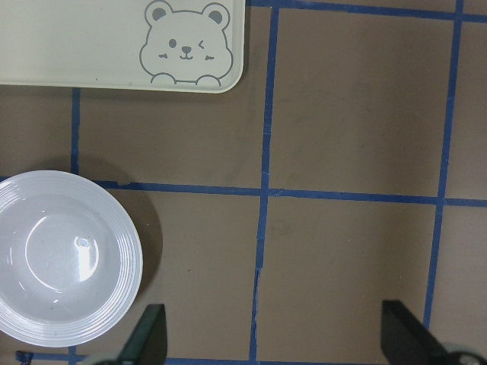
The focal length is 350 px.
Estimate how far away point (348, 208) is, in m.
0.470
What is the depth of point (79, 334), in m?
0.448
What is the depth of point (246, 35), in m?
0.444
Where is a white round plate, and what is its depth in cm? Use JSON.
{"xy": [65, 259], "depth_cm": 45.9}
